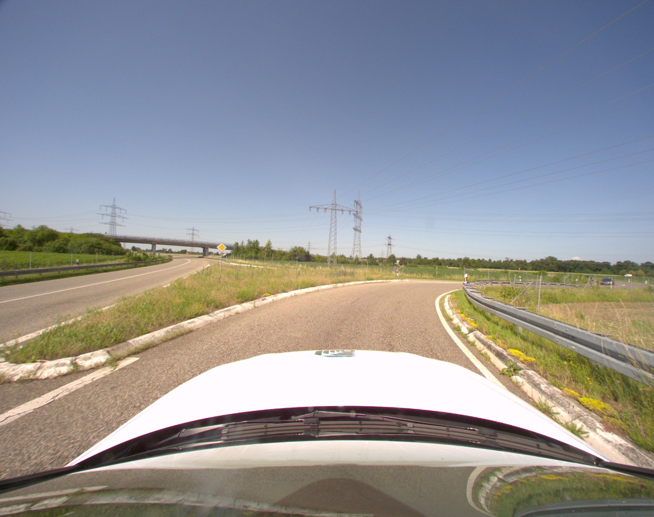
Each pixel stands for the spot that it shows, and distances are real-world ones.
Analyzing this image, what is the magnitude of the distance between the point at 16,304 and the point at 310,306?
393 inches

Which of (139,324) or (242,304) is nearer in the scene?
(139,324)

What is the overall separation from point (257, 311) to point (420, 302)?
6.43 metres

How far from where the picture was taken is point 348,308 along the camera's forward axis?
760 cm

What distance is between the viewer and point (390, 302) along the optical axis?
950 centimetres

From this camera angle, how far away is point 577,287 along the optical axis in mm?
26670

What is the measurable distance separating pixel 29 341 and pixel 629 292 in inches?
1811

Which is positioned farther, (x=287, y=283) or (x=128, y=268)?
(x=128, y=268)

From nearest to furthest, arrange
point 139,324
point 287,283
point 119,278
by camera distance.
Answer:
point 139,324 < point 287,283 < point 119,278

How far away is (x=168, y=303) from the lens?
611 cm

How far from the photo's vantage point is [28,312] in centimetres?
698

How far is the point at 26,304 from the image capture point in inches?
322

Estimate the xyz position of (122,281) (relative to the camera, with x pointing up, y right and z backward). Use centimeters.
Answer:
(-157, -1374, -1607)

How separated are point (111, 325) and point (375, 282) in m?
16.2

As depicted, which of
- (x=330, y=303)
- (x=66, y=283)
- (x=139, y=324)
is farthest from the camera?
(x=66, y=283)

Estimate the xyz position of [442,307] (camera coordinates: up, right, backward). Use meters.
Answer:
(-1.79, 3.95, -8.74)

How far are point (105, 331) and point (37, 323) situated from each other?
351 cm

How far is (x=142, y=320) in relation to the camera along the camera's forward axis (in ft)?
15.5

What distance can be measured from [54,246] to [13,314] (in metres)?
107

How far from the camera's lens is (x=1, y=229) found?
75630 mm

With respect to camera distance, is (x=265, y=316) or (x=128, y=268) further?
(x=128, y=268)

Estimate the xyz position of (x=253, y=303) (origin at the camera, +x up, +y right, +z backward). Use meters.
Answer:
(-1.38, -2.36, -7.41)

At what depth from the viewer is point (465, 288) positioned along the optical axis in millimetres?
10360
